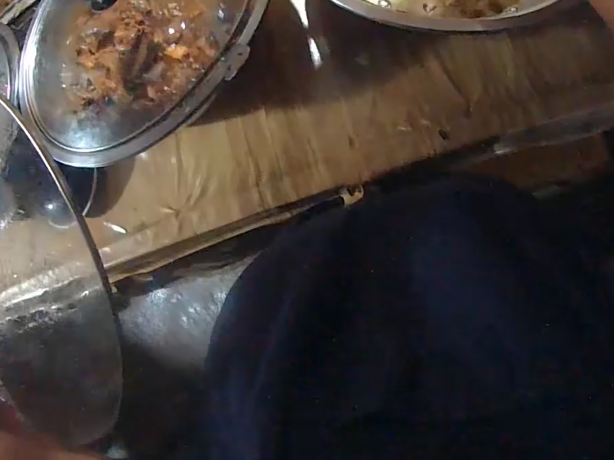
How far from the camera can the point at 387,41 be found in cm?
40.4

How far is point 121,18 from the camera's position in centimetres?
40.6

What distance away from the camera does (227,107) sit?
438 millimetres

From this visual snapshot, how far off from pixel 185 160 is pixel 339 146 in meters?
0.17

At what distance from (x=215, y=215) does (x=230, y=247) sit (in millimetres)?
891

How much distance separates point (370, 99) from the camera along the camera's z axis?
0.40 m

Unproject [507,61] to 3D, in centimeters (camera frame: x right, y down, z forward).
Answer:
(20.5, -17.8, 37.5)

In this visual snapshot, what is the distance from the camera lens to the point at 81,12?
0.42 meters

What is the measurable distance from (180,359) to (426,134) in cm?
148.5

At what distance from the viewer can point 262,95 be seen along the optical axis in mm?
430

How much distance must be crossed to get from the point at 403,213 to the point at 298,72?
0.623ft

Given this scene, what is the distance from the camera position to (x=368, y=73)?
40.7 centimetres

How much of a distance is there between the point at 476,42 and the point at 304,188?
239 mm

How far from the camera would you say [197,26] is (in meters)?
0.40

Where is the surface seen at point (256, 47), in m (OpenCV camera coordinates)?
(-0.062, -0.200, 0.433)

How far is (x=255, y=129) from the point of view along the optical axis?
0.43 m

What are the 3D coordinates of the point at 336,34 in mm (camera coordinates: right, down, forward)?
(26, -212, 418)
